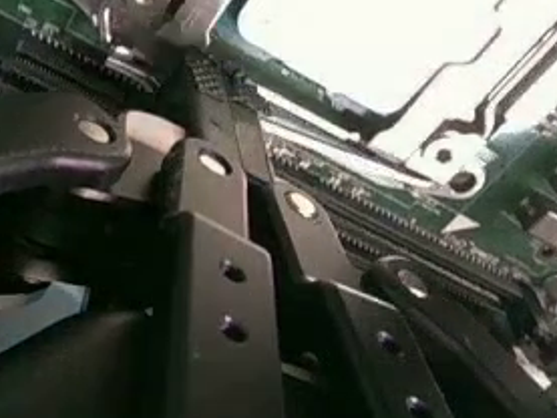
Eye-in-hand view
Input: Depth of the cpu cover near (425, 133) from the viewer?
Options: 52.4 cm | 16.5 cm | 29.4 cm | 9.3 cm
Output: 16.5 cm
Input: Please tell me the depth of the spot at pixel (545, 21) as seen from the camera.
Options: 15.4 cm | 26.9 cm
Output: 15.4 cm
Input: Give me the range from the camera to the spot at pixel (525, 207).
Options: 10.2 cm | 5.5 cm | 18.6 cm
Output: 18.6 cm
Input: What is the distance between the camera and the spot at pixel (282, 77)?
Options: 15.7 cm | 4.2 cm | 2.2 cm | 8.1 cm
Output: 15.7 cm
Input: I'd like to know the distance between the cpu cover near (425, 133) and the spot at pixel (89, 216).
Options: 8.1 cm | 4.6 cm
Output: 8.1 cm
Input: please estimate depth for the spot at pixel (89, 216)
Options: 5.8 cm | 10.7 cm | 19.4 cm
Output: 10.7 cm
Input: Note to self: check how much farther the spot at pixel (350, 181) is from the camera than the spot at pixel (21, 55).
Options: 5.2 cm | 3.5 cm | 7.9 cm
Output: 3.5 cm
Input: Tell me how far into the scene the spot at pixel (545, 286) sits, measured from the camera.
Options: 20.2 cm | 41.4 cm
Output: 20.2 cm
